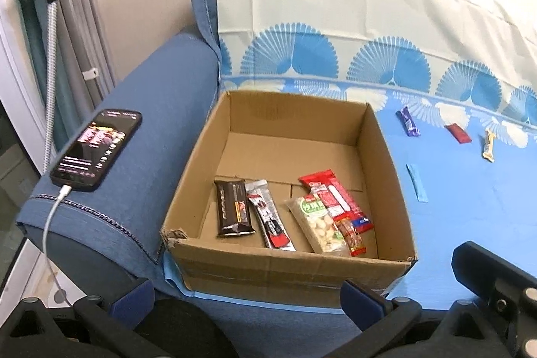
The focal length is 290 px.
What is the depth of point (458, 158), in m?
0.550
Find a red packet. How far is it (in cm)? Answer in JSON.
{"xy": [334, 200], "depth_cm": 42.9}
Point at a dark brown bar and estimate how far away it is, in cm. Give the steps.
Position in the image: (234, 208)
Opposite edges: (217, 209), (248, 207)
Span in pixels = √((248 − 217)² + (209 − 207)²) = 31 px
True span ≈ 4.6 cm
Distance = focal length × true span / span in pixels = 290 × 4.6 / 31 = 43.0 cm
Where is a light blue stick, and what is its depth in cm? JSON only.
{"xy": [416, 183], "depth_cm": 50.3}
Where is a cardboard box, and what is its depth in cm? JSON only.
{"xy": [387, 170], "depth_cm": 37.4}
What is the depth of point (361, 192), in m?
0.457
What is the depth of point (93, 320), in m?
0.075
